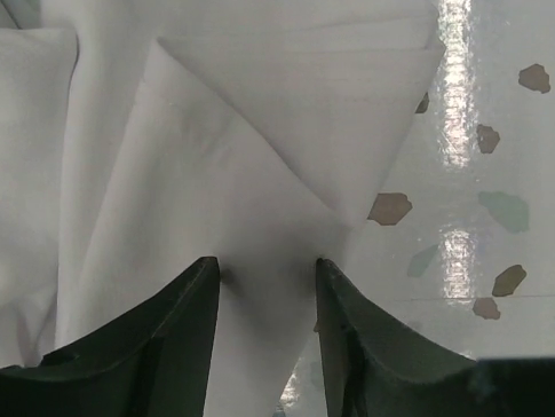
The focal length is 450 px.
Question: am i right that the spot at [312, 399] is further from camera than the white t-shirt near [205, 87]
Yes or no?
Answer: Yes.

